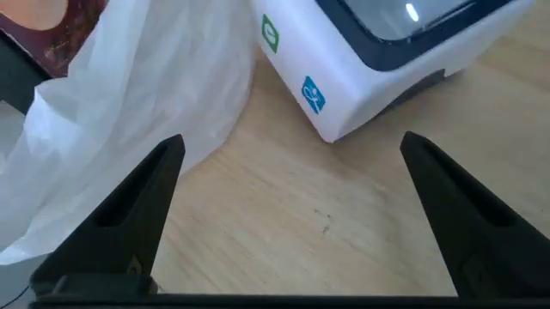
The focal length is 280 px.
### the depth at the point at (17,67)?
170mm

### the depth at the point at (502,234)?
71mm

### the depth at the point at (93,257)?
65mm

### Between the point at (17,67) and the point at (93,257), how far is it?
173mm

